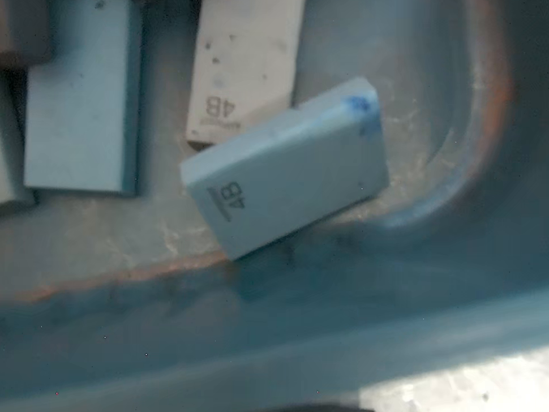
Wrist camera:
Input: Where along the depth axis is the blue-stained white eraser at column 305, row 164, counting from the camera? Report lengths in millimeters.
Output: 83 mm.
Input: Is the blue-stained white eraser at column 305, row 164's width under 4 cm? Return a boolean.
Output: True
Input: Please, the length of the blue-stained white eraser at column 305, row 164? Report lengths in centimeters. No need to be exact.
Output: 4 cm.
